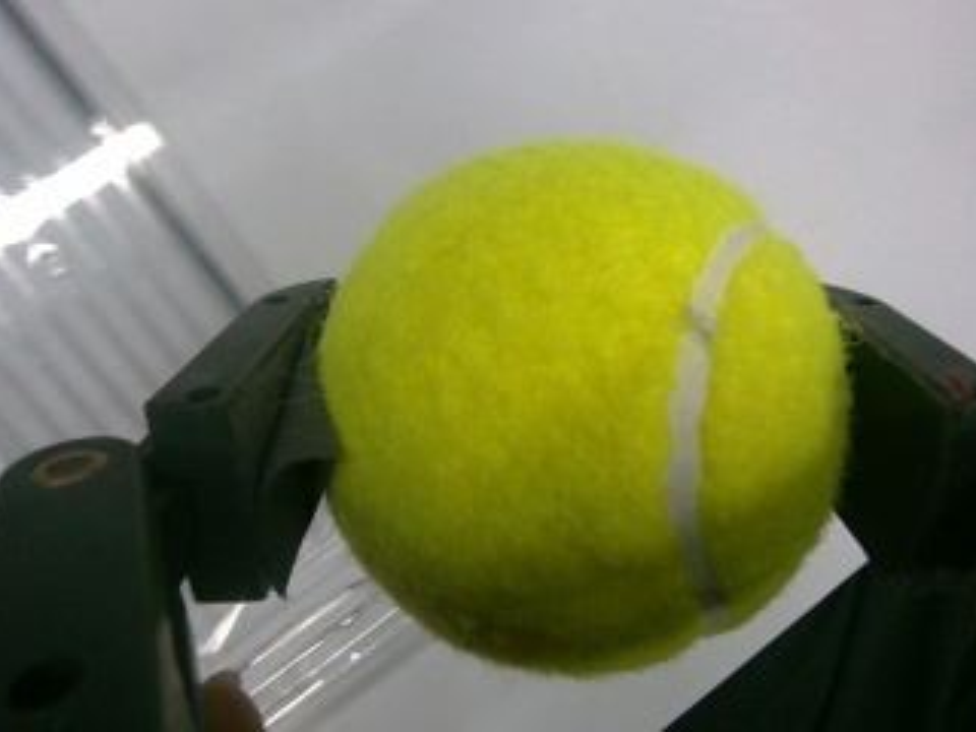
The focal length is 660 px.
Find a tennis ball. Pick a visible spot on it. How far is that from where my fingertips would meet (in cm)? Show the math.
Where the fingertips would meet: at (563, 337), depth ≈ 10.8 cm
Tennis ball: at (584, 382), depth ≈ 5.7 cm
Forward = object depth − fingertip depth = 5.7 − 10.8 = -5.1 cm
Right of the fingertips ≈ 0.0 cm
Down from the fingertips ≈ 0.6 cm
Total distance = √(forward² + right² + down²) = √((-5.1)² + 0.0² + 0.6²) = 5.1 cm
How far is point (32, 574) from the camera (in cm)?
5.2
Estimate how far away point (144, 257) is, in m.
0.20
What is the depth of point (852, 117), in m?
0.24
